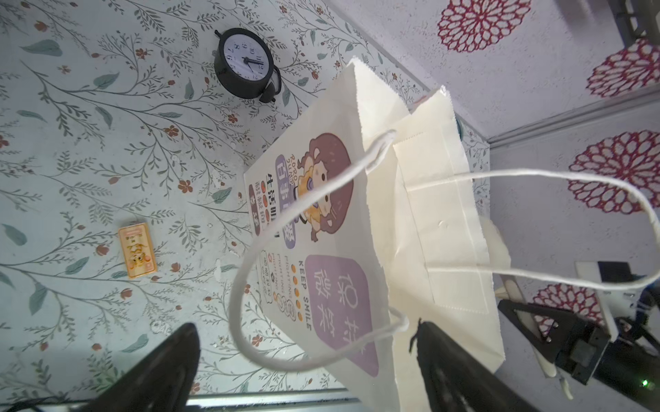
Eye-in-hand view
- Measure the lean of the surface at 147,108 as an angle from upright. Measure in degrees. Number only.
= 90
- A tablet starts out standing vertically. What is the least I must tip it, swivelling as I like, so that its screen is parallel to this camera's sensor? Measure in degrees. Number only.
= 55
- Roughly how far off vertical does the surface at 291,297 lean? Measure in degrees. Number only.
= 0
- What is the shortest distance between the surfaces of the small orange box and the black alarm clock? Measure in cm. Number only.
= 22
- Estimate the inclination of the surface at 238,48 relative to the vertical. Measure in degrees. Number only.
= 81
